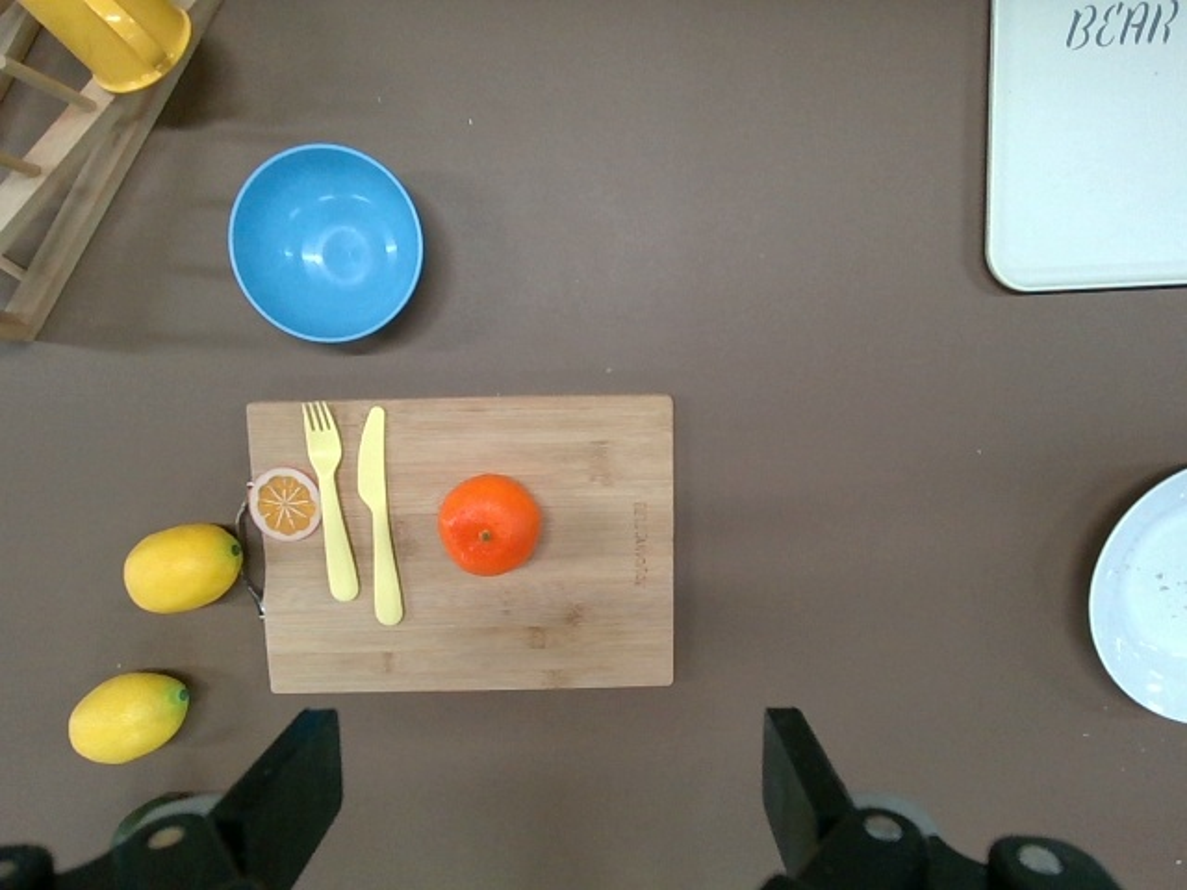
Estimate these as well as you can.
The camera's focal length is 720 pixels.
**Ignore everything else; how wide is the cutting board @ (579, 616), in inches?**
13 inches

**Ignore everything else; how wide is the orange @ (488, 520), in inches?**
3 inches

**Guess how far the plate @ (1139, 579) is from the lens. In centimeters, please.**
59 centimeters

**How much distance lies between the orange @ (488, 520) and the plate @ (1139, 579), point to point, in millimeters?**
533 millimeters

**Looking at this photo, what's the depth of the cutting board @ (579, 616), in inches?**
23 inches

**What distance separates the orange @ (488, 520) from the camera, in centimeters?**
51 centimeters

